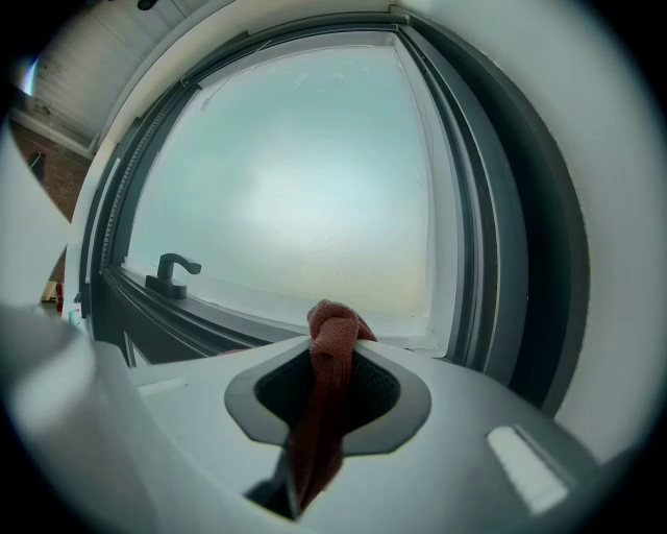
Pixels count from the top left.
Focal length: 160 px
camera range gap the spot at (340, 173) over the spot at (267, 368) (centimetres) ... 12.6
the spot at (244, 249) distance from viewpoint (centimetres) ... 19.2
the cloth located at (328, 388) depth estimate (centimetres) ... 7.9
greater camera distance (the spot at (200, 184), the spot at (295, 362)) ... spot at (200, 184)
the spot at (380, 223) depth value (centimetres) ... 17.4
distance from camera to the spot at (360, 148) (centimetres) ... 18.7
